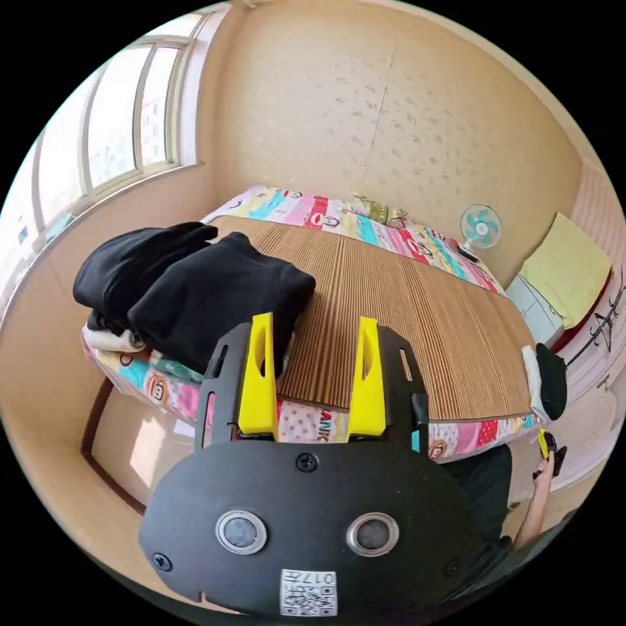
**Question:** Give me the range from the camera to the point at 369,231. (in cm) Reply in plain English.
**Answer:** Relative to the camera, the point at 369,231 sits at a depth of 126.9 cm.

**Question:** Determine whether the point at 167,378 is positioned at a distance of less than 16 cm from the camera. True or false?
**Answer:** false

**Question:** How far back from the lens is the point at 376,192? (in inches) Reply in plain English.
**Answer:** Seen from the camera, the point at 376,192 lies at a depth of 59.1 in.

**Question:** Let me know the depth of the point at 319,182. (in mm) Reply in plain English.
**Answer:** The point at 319,182 sits 1522 mm from the camera.

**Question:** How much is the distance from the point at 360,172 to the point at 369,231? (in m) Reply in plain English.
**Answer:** The segment joining the point at 360,172 and the point at 369,231 has a length of 0.724 m.

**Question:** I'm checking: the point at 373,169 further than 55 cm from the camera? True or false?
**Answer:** true

